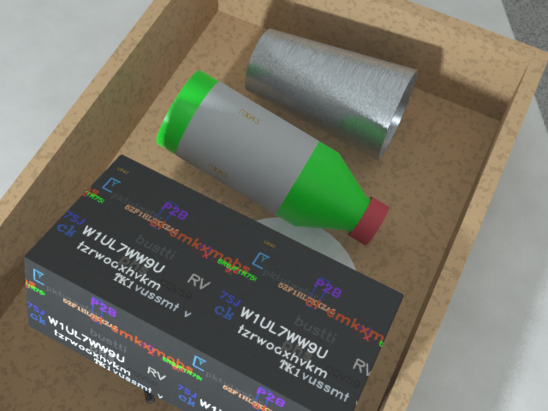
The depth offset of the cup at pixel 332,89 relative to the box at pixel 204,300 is 0.139 metres.
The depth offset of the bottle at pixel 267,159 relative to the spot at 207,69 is -0.116 metres.
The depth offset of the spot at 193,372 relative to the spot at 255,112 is -0.113 metres.
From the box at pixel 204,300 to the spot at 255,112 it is 0.154 metres.
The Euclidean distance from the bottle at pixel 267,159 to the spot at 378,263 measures 0.108 metres.
